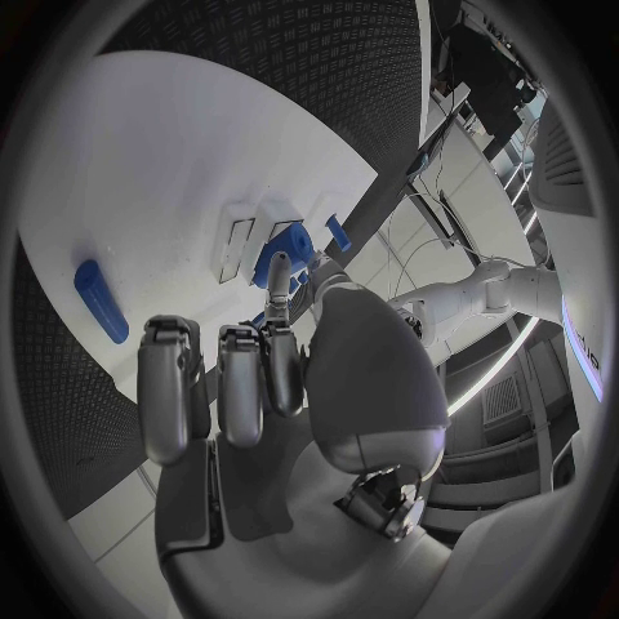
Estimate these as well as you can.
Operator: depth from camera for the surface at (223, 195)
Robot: about 9.4 cm
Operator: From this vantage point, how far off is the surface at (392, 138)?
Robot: about 20.8 cm
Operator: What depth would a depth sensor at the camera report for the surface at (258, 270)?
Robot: about 15.9 cm
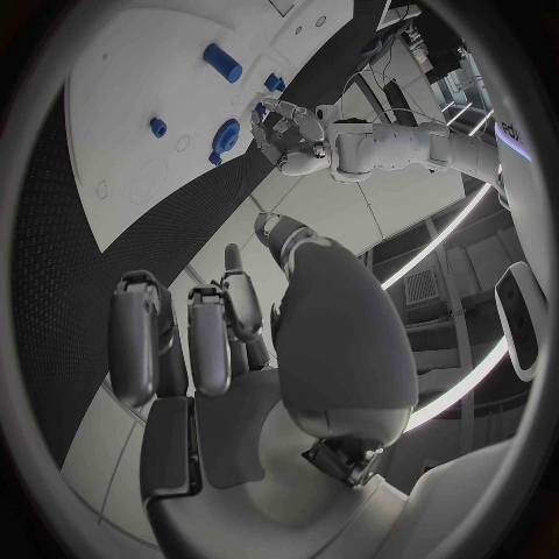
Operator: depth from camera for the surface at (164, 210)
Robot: about 27.7 cm
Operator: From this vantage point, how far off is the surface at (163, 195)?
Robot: about 22.0 cm
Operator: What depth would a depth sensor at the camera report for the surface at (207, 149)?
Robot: about 23.7 cm
